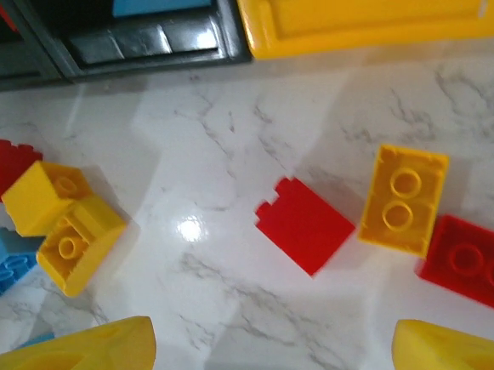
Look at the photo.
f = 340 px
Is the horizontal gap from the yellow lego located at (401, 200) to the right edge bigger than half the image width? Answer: No
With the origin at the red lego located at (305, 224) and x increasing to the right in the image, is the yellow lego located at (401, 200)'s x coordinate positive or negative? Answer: Positive
